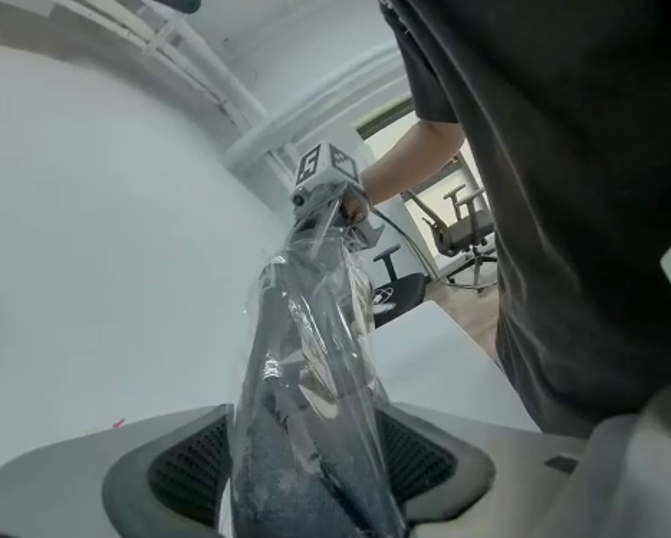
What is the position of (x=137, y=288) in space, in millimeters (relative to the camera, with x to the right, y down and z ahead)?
(-491, 33, 407)

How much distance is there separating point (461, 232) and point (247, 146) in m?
1.971

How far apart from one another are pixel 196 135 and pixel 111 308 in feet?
5.921

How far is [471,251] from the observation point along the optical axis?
197.6 centimetres

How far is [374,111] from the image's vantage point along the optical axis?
7.129ft

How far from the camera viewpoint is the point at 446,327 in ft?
1.567

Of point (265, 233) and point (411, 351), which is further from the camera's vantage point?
point (265, 233)

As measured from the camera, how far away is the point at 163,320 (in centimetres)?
43.2

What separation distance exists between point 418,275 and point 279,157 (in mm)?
1666

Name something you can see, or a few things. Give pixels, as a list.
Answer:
- plastic bag (312, 276)

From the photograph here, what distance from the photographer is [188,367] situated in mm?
425

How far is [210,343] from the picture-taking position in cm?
54.1

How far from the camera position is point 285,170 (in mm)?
2016

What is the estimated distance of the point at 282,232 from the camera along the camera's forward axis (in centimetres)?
217.1

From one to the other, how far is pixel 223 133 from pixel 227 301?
216.4 centimetres

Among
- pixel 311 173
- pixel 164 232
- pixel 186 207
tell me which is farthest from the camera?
pixel 186 207

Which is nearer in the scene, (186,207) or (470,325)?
(186,207)

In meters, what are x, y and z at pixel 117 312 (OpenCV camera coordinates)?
(-0.472, 0.081, 0.325)
